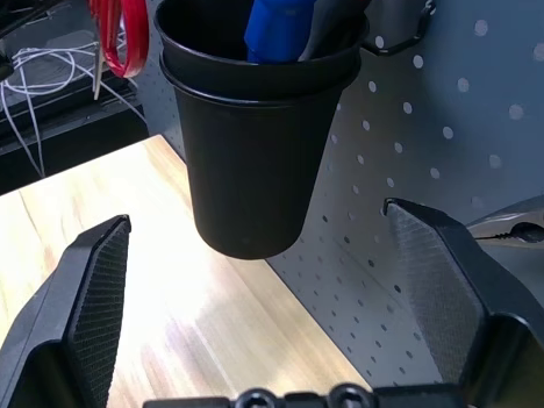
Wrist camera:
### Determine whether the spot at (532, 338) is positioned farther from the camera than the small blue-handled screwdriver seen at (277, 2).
no

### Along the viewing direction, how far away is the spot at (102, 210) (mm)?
520 millimeters

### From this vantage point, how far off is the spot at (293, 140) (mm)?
196 millimeters

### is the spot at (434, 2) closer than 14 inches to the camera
yes

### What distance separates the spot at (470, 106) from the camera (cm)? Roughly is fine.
21 centimeters

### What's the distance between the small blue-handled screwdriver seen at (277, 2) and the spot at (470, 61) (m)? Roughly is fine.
0.09 meters

